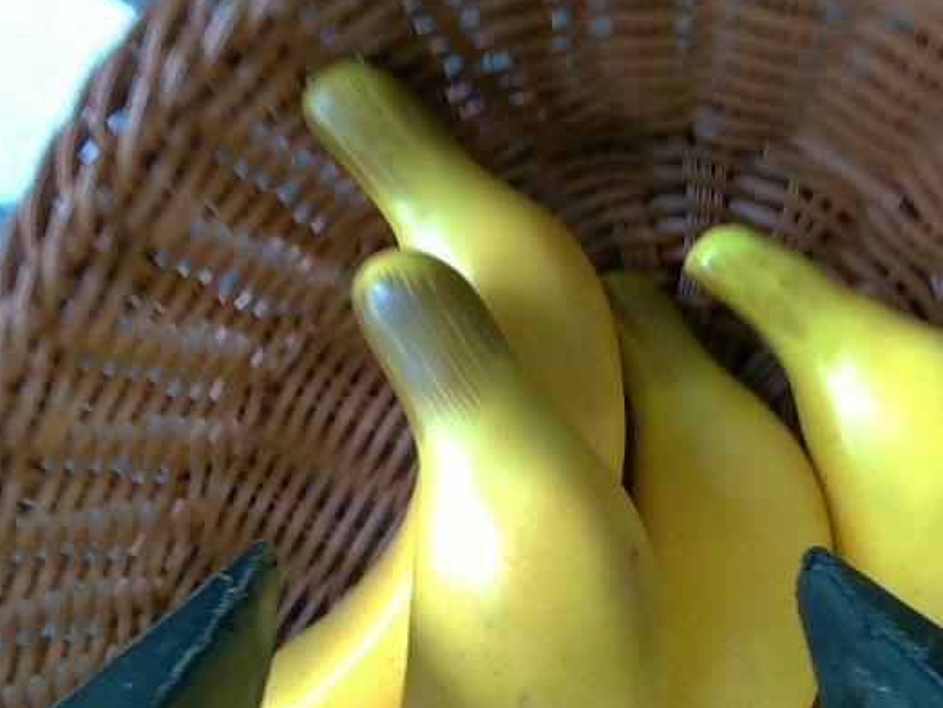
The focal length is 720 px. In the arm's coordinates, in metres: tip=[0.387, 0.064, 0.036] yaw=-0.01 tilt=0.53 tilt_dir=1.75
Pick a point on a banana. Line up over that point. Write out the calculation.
Banana: at (936, 455)
Where the gripper would land: (536, 566)
Gap right in the image ≈ 0.067 m
Gap up in the image ≈ 0.015 m
Image right, in the arm's axes = (cos(yaw), sin(yaw)) = (cos(-0.01), sin(-0.01)) = (1.000, -0.010)
Image up, in the arm's axes = (-sin(yaw), cos(yaw)) = (0.010, 1.000)
Move = gap right * image right + gap up * image up = 0.067 * (1.000, -0.010) + 0.015 * (0.010, 1.000) = (0.067, 0.014) m
Target = tip + move = (0.387, 0.064) + (0.067, 0.014) = (0.454, 0.078) m
Distance to move = sqrt(0.067^2 + 0.014^2) = 0.068 m
Lined up before the move (within 0.02 m)? 0.068 >= 0.02, so no
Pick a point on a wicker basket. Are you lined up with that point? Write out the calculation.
Wicker basket: at (156, 397)
Where the gripper would land: (536, 566)
Gap right in the image ≈ -0.084 m
Gap up in the image ≈ 0.023 m
Image right, in the arm's axes = (cos(yaw), sin(yaw)) = (cos(-0.01), sin(-0.01)) = (1.000, -0.010)
Image up, in the arm's axes = (-sin(yaw), cos(yaw)) = (0.010, 1.000)
Move = gap right * image right + gap up * image up = -0.084 * (1.000, -0.010) + 0.023 * (0.010, 1.000) = (-0.084, 0.024) m
Target = tip + move = (0.387, 0.064) + (-0.084, 0.024) = (0.303, 0.088) m
Distance to move = sqrt((-0.084)^2 + 0.024^2) = 0.087 m
Lined up (within 0.02 m)? 0.087 >= 0.02, so no
